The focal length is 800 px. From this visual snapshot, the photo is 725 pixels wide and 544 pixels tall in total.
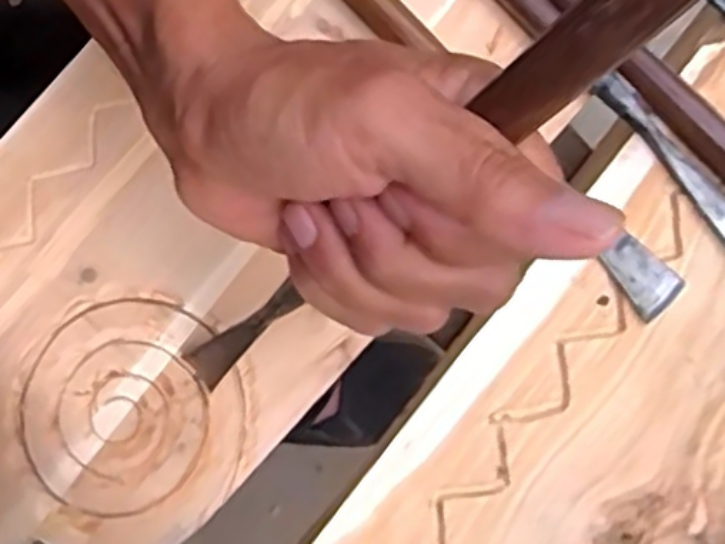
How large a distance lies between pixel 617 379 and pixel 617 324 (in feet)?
0.08

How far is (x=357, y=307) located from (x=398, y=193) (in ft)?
0.15

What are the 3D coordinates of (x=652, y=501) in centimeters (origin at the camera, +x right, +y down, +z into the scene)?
(11.6, 9.1, 38.3)

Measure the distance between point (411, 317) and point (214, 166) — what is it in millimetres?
76

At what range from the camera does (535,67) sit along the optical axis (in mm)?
204

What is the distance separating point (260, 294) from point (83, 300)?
81 millimetres

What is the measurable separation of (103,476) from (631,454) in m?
0.23

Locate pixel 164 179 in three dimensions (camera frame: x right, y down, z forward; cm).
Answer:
(-9.4, -4.3, 36.9)

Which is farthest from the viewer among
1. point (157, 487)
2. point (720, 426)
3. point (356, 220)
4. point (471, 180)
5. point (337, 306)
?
point (720, 426)

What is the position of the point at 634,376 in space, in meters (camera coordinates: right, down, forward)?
(0.114, 0.042, 0.389)

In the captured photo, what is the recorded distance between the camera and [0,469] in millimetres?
341

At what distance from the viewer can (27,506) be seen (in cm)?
34.3

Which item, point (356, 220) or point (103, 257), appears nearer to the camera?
point (356, 220)

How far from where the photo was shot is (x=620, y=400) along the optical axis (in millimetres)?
387

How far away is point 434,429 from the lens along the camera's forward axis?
0.38 meters

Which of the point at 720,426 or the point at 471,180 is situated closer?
the point at 471,180

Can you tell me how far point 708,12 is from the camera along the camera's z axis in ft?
1.39

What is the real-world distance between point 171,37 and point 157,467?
7.75 inches

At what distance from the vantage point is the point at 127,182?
1.200 feet

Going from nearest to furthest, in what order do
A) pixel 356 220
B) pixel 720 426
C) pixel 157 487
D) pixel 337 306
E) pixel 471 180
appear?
1. pixel 471 180
2. pixel 356 220
3. pixel 337 306
4. pixel 157 487
5. pixel 720 426

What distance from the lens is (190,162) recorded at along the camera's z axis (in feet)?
0.83

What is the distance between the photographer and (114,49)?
0.28 metres
